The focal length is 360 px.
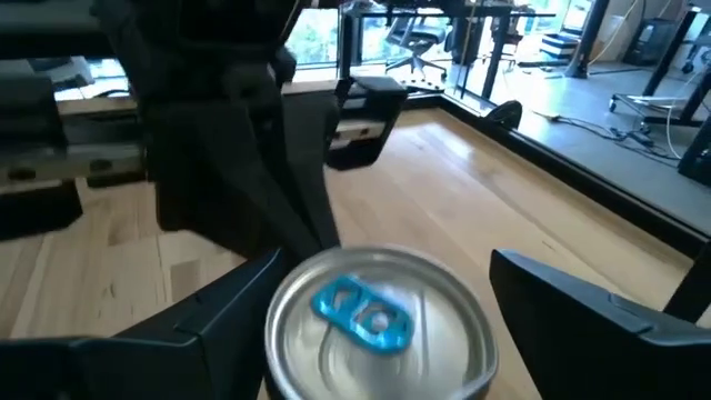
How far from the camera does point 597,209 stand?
0.371 m

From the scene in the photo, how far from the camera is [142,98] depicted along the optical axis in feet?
0.413

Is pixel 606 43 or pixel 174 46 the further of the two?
pixel 606 43

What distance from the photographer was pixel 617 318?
64mm

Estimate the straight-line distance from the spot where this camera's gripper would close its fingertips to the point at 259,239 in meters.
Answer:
0.049

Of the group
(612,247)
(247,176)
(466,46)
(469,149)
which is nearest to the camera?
(247,176)

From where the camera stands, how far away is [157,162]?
121mm

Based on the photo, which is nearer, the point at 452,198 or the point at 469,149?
the point at 452,198

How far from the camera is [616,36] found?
4.298 meters

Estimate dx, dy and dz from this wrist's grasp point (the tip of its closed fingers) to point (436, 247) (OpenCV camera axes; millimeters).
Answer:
(52, 21, 199)

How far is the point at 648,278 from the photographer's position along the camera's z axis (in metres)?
0.293

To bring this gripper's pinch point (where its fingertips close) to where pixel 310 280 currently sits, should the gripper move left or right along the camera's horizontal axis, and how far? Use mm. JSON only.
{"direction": "left", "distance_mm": 24}

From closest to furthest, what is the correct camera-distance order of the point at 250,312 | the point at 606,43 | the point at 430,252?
1. the point at 250,312
2. the point at 430,252
3. the point at 606,43

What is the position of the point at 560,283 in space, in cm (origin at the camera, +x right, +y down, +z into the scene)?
(4.4, 1.8, 7.9)

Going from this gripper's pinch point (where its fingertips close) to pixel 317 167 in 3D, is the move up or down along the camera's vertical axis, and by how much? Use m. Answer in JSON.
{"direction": "up", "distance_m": 0.031}

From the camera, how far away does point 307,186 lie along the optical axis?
13.2 centimetres

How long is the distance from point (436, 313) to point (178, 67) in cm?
12.5

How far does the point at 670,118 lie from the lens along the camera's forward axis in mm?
2754

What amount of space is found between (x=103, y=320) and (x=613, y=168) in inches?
108.75

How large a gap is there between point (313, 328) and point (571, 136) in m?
3.102

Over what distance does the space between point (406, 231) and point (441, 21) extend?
11.811 ft

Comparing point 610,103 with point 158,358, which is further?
point 610,103

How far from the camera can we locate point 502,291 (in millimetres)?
97

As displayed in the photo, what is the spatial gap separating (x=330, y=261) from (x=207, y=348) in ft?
0.131

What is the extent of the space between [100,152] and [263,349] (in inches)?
3.56

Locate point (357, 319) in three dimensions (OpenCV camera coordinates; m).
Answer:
(-0.001, 0.028, 0.085)

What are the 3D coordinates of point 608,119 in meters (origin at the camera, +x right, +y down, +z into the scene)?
(2.076, -0.689, 3.022)
